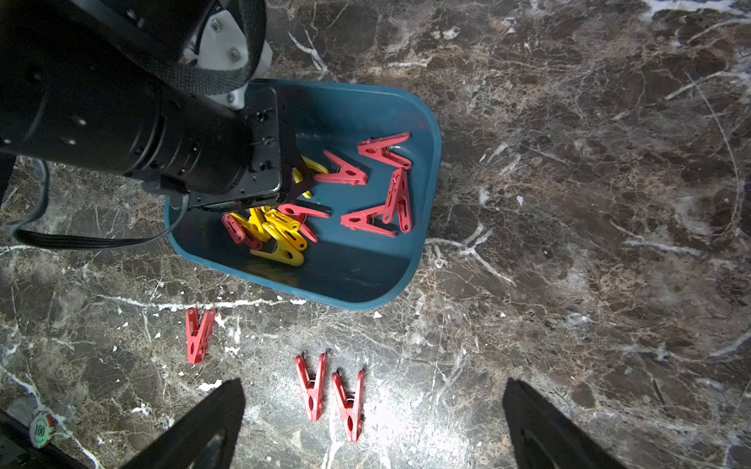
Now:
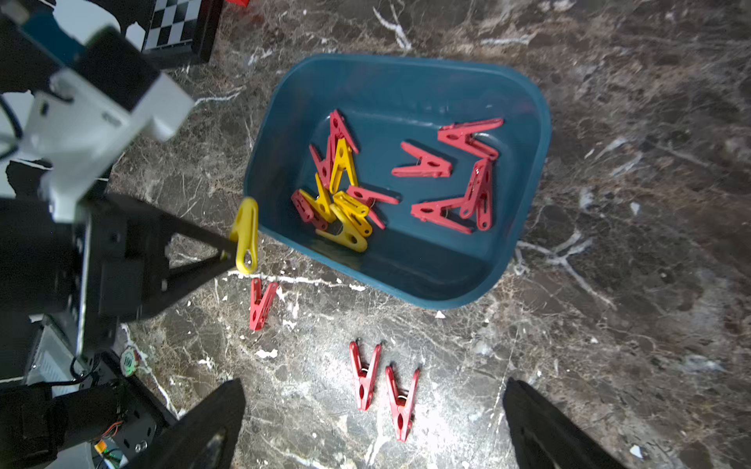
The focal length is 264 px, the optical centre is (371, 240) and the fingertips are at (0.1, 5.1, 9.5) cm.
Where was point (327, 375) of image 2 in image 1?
[276, 394]
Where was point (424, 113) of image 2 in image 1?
[344, 130]
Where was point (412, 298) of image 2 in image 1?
[346, 304]
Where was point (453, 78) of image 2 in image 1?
[361, 100]
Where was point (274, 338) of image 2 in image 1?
[217, 368]
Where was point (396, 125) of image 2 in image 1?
[320, 143]
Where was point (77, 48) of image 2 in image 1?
out of view
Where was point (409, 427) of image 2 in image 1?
[359, 427]
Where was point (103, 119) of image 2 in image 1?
out of view
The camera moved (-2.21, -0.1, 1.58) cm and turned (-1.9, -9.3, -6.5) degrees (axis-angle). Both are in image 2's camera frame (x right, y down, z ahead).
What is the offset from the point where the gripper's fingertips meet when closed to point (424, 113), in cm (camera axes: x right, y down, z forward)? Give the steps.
In image 1: (344, 130)
Lens distortion: small
Without the rotation = (344, 130) rotated by (1.9, 9.3, 6.5) degrees = (400, 120)
Parallax in x = 400 - 424 = -24 px
Pixels from centre = 400 - 371 = 29 px
Depth = (focal length × move right - pixels from centre × move ahead) / parallax = (264 × (-2.21) - 29 × 1.58) / (-24) = (-583.44 - 45.82) / (-24) = -629.26 / (-24) = 26.2 cm
Right of the camera ≈ 5.3 cm
Down from the camera ≈ -11.8 cm
From the fingertips = (right, down, depth) - fingertips = (5.3, -11.8, 26.2) - (0.1, 5.1, 9.5) = (5.2, -16.9, 16.7) cm
Is that point where the fingertips would close? no
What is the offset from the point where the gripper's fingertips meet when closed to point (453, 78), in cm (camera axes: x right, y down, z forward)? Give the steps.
In image 1: (361, 100)
Lens distortion: small
Without the rotation = (361, 100) rotated by (1.9, 9.3, 6.5) degrees = (421, 89)
Parallax in x = 421 - 453 = -32 px
Pixels from centre = 421 - 371 = 50 px
Depth = (focal length × move right - pixels from centre × move ahead) / parallax = (264 × (-2.21) - 50 × 1.58) / (-32) = (-583.44 - 79) / (-32) = -662.44 / (-32) = 20.7 cm
Right of the camera ≈ 6.5 cm
Down from the camera ≈ -11.9 cm
From the fingertips = (right, down, depth) - fingertips = (6.5, -11.9, 20.7) - (0.1, 5.1, 9.5) = (6.4, -17.0, 11.2) cm
Is that point where the fingertips would close? no
